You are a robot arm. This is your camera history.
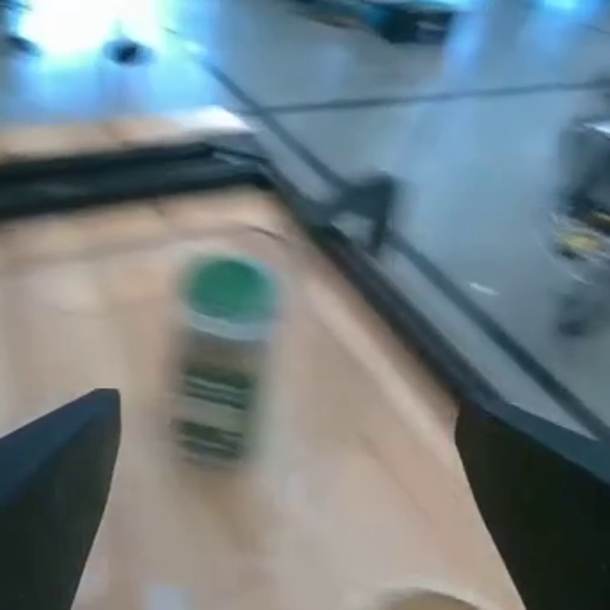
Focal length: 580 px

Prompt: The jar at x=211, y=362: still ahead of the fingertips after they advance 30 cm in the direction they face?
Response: No.

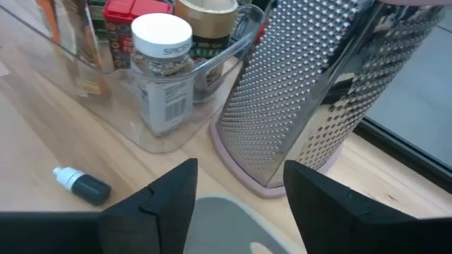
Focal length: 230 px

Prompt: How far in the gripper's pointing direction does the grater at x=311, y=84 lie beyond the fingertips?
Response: Roughly 4.2 cm.

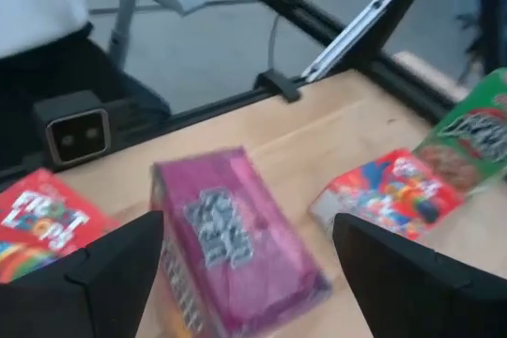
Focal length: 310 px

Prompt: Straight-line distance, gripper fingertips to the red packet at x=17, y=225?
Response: Roughly 14.3 cm.

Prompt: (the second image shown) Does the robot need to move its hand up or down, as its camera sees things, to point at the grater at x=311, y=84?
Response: Up.

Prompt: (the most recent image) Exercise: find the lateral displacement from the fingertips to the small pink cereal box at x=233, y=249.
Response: Left: 0.8 cm.

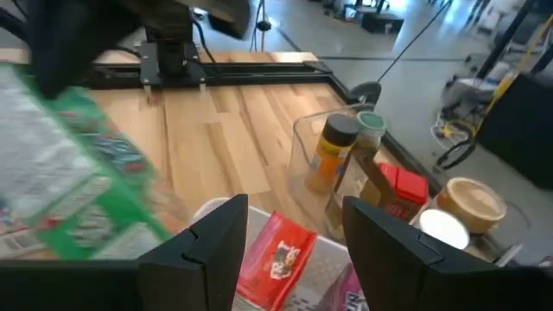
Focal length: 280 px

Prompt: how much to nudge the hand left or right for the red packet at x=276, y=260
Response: Left: 0.9 cm.

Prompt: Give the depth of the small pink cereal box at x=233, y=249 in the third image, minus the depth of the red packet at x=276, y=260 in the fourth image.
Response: -9.2 cm.

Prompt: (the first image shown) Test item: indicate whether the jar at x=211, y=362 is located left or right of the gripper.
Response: Left.

